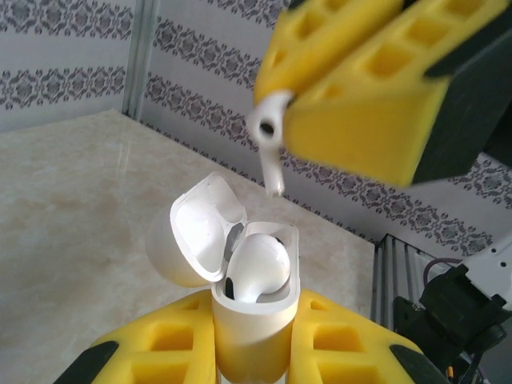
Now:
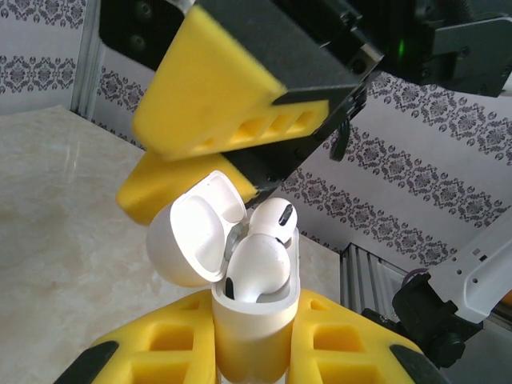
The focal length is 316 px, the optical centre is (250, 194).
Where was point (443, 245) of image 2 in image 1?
[488, 236]
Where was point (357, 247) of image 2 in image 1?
[394, 238]
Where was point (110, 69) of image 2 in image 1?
[155, 73]
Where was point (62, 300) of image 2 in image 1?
[114, 273]
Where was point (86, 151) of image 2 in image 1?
[134, 149]
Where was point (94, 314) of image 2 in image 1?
[140, 287]
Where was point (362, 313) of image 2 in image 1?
[394, 300]
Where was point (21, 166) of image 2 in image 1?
[81, 162]
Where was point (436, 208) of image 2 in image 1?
[478, 197]
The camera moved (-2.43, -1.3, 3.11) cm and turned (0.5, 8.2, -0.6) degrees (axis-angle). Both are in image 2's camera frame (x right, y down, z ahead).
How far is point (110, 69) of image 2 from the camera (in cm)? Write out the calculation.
Match in image 1: (155, 73)
Lens distortion: small
Corrected for the turn = (155, 73) rotated by (-0.5, -8.2, 0.6) degrees = (105, 68)
Parallax in x = 105 - 110 = -5 px, too small to triangulate
Estimated depth ≈ 72.9 cm
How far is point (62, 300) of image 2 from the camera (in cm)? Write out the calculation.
Match in image 1: (114, 273)
Lens distortion: small
Corrected for the turn = (114, 273) rotated by (-0.5, -8.2, 0.6) degrees = (55, 280)
Parallax in y = 280 - 300 = -20 px
Pixels from centre = 280 - 194 = 86 px
Depth = (focal length · move down - pixels from centre · move ahead) / parallax = (316 · (-1.3) - 86 · 3.11) / (-20) = (-410.8 - 267.46) / (-20) = -678.26 / (-20) = 33.9 cm
